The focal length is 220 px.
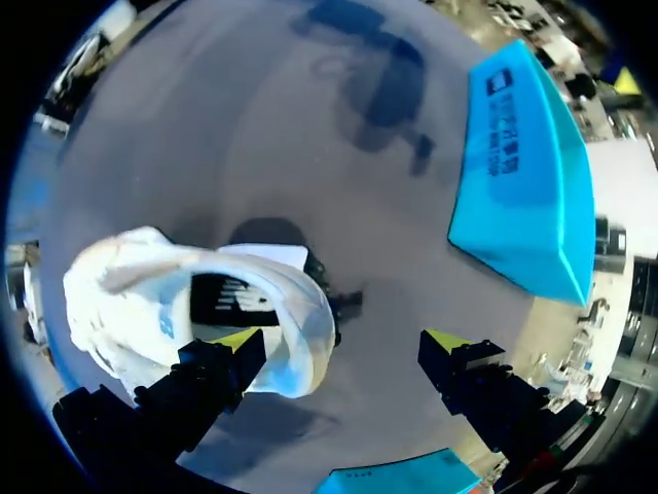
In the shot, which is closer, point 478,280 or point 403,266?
point 403,266

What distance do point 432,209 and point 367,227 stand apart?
3.31 inches

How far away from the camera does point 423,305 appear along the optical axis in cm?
23.5

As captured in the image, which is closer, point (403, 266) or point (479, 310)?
point (403, 266)

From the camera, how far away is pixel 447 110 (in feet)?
0.76

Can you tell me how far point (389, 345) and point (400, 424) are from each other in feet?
0.55

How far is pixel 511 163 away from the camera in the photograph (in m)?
0.16

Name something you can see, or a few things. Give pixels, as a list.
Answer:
- dark insole (222, 298)
- white sneaker (155, 292)

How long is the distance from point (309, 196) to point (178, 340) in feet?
0.52

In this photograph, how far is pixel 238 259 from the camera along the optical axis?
10.8 cm

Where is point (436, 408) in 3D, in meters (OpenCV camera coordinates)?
(0.155, 0.258, 0.268)

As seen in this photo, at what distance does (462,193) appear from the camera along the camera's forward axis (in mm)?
229

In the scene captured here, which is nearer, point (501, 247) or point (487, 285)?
point (501, 247)

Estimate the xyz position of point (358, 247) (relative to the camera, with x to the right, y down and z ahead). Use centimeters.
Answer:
(1.4, -0.5, 20.7)

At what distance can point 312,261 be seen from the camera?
0.635ft

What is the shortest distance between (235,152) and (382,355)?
0.26m

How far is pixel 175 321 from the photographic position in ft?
0.29

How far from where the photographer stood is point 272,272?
0.362ft
